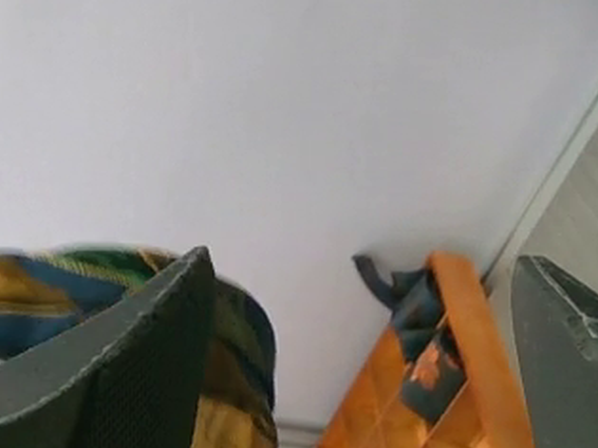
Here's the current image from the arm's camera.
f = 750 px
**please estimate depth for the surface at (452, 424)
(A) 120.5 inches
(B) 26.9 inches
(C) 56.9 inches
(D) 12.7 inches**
(B)

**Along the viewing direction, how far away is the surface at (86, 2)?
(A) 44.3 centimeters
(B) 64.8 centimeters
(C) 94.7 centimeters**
(B)

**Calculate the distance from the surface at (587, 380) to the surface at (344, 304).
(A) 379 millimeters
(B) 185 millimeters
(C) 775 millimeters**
(C)

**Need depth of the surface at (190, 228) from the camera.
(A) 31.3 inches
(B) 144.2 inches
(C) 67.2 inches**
(A)

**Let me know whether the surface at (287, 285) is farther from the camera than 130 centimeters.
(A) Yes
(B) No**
(B)

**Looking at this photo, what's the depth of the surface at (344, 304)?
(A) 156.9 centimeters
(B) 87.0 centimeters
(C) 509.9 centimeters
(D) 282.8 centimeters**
(B)

